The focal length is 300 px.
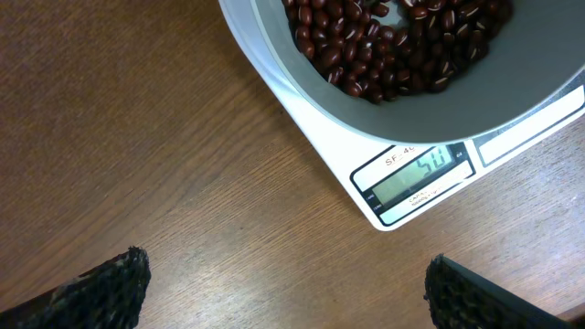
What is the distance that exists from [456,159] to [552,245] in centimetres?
14.3

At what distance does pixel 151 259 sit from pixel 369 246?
16.4 centimetres

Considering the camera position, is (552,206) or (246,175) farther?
(552,206)

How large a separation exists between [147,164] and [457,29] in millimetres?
183

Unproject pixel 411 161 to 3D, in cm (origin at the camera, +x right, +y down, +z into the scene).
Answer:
(7.1, -0.2, 17.9)

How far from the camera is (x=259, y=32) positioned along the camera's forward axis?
128 millimetres

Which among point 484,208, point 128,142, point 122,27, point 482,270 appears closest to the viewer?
point 122,27

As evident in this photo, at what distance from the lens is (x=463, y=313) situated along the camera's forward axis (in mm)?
80

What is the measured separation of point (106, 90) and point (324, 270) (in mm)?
194

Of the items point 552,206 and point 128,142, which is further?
point 552,206

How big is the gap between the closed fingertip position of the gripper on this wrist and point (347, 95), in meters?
0.07

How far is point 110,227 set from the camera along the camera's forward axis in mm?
205

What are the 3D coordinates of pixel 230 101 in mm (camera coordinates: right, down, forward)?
(-37, -38, 178)

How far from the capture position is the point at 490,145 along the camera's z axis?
182 mm

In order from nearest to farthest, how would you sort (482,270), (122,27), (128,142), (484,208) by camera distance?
(122,27) → (128,142) → (484,208) → (482,270)

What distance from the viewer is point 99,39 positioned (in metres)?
0.16

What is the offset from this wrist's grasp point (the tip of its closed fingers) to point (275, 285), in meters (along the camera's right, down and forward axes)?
(-0.013, 0.063, 0.142)

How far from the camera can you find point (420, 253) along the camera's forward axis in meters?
0.23

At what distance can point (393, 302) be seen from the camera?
0.25 m

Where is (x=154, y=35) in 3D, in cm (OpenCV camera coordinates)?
(-7.6, -7.1, 16.1)

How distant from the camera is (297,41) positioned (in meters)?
0.12

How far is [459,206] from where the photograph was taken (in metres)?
0.22

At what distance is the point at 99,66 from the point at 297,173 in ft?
0.43

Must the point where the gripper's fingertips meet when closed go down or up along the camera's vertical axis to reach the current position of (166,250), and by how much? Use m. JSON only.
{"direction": "down", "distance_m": 0.029}

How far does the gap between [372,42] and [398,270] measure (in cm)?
18.8

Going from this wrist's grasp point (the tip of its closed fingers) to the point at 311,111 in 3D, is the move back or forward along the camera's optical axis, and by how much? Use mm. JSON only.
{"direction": "forward", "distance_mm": 62}
